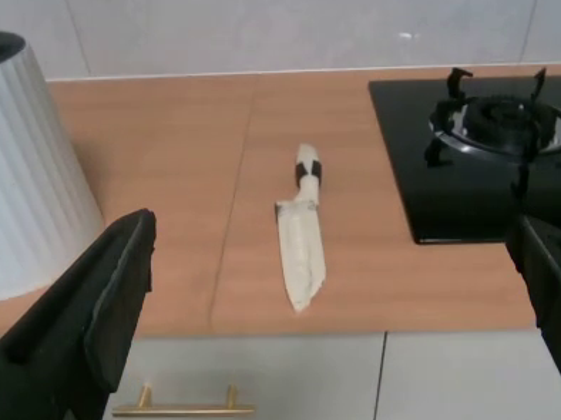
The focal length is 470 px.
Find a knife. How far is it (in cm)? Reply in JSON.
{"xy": [296, 211], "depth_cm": 49.4}
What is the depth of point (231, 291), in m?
0.420
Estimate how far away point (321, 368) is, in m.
0.468
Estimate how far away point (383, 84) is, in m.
0.810
